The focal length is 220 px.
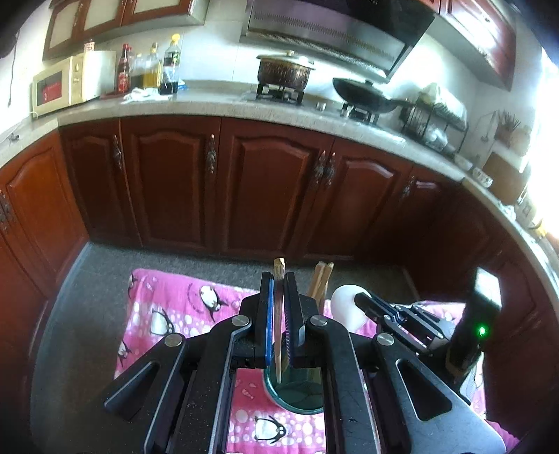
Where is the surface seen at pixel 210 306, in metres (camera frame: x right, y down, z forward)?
(-0.115, 0.136, 0.345)

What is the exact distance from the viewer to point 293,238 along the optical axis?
102.6 centimetres

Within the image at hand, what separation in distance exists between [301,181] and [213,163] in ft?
1.126

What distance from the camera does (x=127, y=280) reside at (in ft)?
2.892

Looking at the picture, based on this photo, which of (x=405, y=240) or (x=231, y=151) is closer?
(x=231, y=151)

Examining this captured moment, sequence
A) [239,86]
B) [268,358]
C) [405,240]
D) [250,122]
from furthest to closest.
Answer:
1. [405,240]
2. [239,86]
3. [250,122]
4. [268,358]

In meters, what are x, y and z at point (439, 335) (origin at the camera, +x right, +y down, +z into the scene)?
(0.167, 0.110, 0.152)

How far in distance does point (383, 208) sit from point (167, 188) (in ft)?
3.167

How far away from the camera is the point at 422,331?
0.162 metres

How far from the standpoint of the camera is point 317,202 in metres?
0.887

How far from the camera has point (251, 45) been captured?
33.40 inches

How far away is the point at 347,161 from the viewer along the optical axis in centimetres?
76.8

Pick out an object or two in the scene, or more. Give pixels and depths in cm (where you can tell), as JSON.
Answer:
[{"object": "spoon", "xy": [344, 307], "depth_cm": 22.0}, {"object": "single wooden chopstick", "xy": [278, 269], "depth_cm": 13.0}, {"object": "dish rack", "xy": [430, 119], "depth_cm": 93.4}, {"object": "teal glass cup", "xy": [297, 398]}, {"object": "microwave", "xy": [66, 84]}, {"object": "pink penguin-print cloth", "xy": [182, 307], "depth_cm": 33.0}]

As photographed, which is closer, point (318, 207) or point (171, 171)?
point (171, 171)

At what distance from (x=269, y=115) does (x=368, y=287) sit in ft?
3.425

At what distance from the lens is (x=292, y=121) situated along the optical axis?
2.110 feet

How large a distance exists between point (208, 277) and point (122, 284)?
1.555 ft

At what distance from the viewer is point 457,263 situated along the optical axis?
0.821 metres
